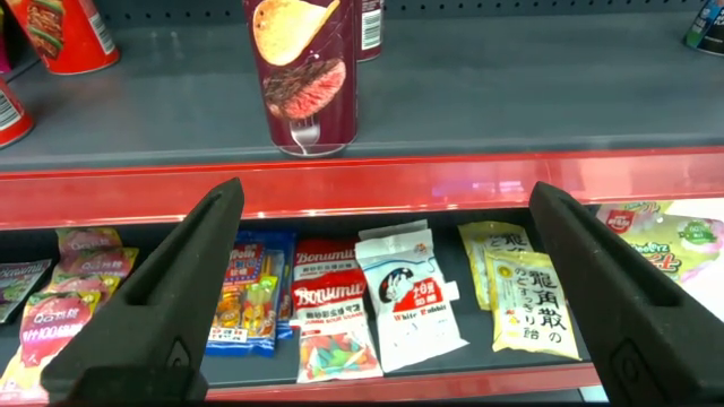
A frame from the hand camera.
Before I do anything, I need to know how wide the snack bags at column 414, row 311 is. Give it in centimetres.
12.4 centimetres
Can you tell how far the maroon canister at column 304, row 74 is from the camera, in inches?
8.6 inches
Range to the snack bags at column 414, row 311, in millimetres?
600 millimetres
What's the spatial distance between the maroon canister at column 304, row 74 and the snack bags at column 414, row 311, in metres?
0.470 metres
